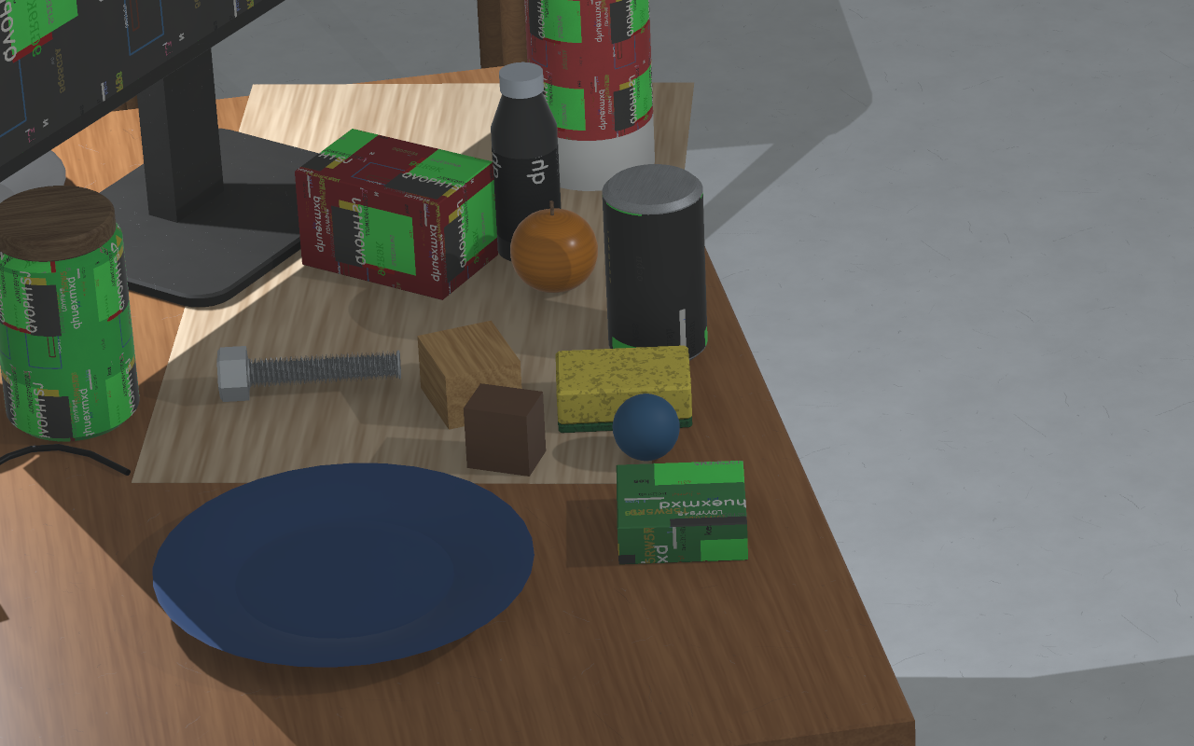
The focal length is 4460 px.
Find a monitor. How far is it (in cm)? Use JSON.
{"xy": [192, 170], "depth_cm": 313.2}
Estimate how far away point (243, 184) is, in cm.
317.9
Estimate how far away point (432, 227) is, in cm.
301.3
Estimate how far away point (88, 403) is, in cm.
287.7
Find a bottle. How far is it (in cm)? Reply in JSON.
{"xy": [522, 151], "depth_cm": 303.7}
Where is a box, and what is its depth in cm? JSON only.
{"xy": [396, 214], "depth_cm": 302.4}
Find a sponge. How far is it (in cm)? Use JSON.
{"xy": [617, 381], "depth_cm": 287.2}
